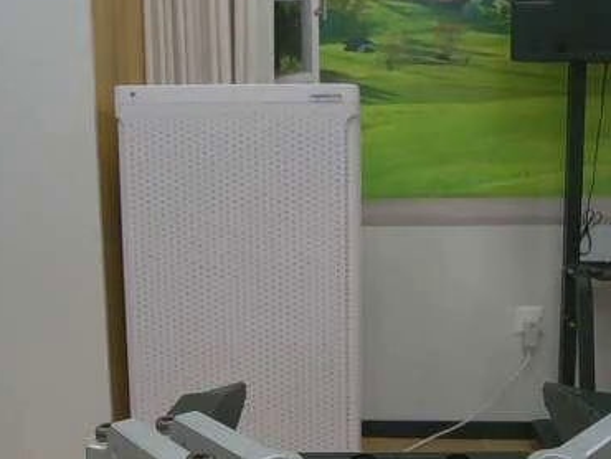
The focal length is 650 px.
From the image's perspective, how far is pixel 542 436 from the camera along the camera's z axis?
1.78 metres

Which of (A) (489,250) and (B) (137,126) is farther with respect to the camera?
(A) (489,250)

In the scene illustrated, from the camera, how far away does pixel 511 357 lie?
77.67 inches

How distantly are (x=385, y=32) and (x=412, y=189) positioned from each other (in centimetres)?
46.9

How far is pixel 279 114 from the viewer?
1.47 meters

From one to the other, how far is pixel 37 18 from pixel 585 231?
5.140 ft

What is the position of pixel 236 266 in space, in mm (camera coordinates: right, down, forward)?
(-156, 86, 1515)

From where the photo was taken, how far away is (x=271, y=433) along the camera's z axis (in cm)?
154.7

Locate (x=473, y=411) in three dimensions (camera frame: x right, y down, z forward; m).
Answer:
(0.531, 0.579, 2.006)

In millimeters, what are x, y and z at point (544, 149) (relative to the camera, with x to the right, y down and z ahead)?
(712, -239, 1891)

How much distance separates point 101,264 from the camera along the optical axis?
1.58 m

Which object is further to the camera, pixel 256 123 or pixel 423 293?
pixel 423 293

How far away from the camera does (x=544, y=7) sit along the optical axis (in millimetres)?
1605

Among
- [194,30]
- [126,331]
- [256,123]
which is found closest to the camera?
[256,123]

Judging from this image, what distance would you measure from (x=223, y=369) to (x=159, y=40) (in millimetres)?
927

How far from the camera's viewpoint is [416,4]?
189.3 cm

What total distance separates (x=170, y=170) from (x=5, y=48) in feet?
1.55

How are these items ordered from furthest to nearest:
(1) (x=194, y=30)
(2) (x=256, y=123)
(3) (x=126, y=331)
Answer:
(1) (x=194, y=30), (3) (x=126, y=331), (2) (x=256, y=123)

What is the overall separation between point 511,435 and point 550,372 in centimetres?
23.7

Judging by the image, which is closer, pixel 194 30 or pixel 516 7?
pixel 516 7

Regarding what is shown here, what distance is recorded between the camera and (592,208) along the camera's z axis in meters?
1.89

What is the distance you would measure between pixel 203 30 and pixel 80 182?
0.57 meters

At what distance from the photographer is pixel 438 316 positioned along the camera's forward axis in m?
1.99
